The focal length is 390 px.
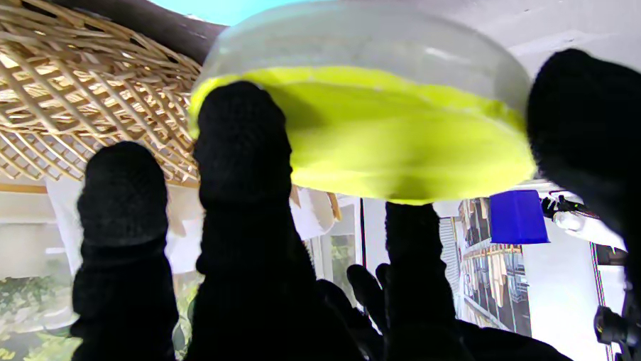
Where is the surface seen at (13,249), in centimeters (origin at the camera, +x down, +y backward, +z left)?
(9.0, -48.6, 39.9)

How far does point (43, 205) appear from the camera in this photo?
1.706ft

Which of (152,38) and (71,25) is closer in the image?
(71,25)

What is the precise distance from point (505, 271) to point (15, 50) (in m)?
3.344

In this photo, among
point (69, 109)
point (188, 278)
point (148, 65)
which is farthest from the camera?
point (188, 278)

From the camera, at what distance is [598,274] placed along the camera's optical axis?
2870 millimetres

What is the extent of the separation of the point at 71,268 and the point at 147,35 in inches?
17.80

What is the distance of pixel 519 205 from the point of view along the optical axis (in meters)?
2.013

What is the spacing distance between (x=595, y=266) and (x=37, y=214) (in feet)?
10.820

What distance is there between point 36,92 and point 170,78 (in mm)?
83

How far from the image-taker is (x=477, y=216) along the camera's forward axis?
8.564 feet

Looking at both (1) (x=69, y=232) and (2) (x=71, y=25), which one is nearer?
(2) (x=71, y=25)

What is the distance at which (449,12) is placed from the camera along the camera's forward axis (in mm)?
228

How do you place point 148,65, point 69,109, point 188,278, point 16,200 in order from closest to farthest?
1. point 69,109
2. point 148,65
3. point 16,200
4. point 188,278

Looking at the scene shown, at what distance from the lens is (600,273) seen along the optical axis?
2.870m

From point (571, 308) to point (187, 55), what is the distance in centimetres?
336.6

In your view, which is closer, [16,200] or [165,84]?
[165,84]

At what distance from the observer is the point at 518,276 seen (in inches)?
124.18

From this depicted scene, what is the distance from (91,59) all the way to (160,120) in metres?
0.049

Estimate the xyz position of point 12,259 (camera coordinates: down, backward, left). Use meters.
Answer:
(0.101, -0.484, 0.399)

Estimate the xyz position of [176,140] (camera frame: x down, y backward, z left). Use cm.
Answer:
(-2.5, -23.0, 8.8)

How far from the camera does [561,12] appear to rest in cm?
23.6

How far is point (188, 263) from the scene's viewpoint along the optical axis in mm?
707
